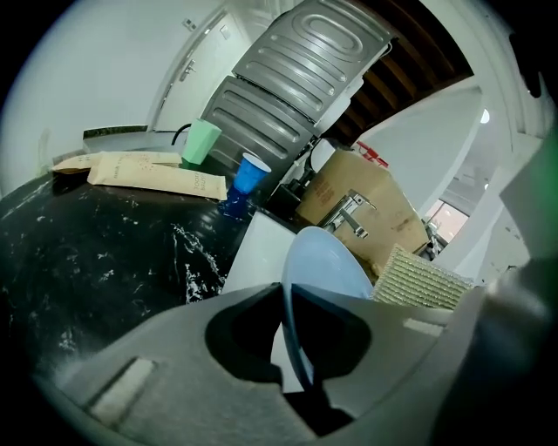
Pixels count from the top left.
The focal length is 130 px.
> At what distance from the camera does pixel (276, 169) appear? [centimetres] Just the number.
60.5
> Has pixel (214, 244) got more than 6 centimeters of space between it and the camera?
yes
> In this picture, how far from the camera is pixel (356, 212)? [centimetres] Just the number.
42.2
> the camera and pixel (355, 214) less than 30 centimeters apart?
no
> farther from camera: pixel (180, 189) or pixel (289, 118)?
pixel (289, 118)
> From this vantage point, how far off is pixel (186, 236)? [centimetres] Just the number.
13.2
